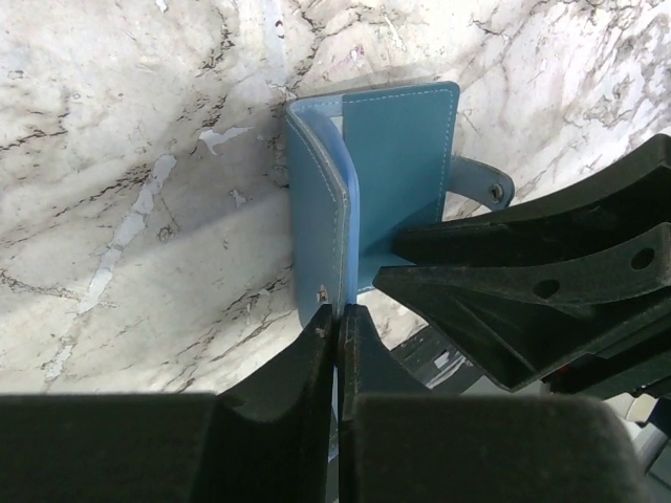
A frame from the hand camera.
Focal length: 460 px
Operator: What's the range from the camera to point 384,46?
A) 19 centimeters B) 13 centimeters
Robot: A) 19 centimeters
Operator: What's the range from the camera to point 593,189?
A) 11 centimeters B) 17 centimeters
Robot: B) 17 centimeters
Operator: What's the range from the camera to point 372,92?
A) 19 centimeters B) 13 centimeters
Robot: A) 19 centimeters
Operator: What's the range from the camera to point 364,253?
A) 22 centimeters B) 46 centimeters C) 10 centimeters D) 5 centimeters
Robot: A) 22 centimeters
Operator: What's the range from the camera to point 354,253?
A) 14 centimeters B) 3 centimeters C) 5 centimeters D) 8 centimeters
Robot: A) 14 centimeters
Operator: What's the range from the camera to point 421,149?
A) 21 centimeters B) 11 centimeters C) 6 centimeters
Robot: A) 21 centimeters
Operator: Depth of point 650,454 from the viewer?
A) 135 centimeters B) 352 centimeters C) 84 centimeters D) 218 centimeters
Robot: D) 218 centimeters
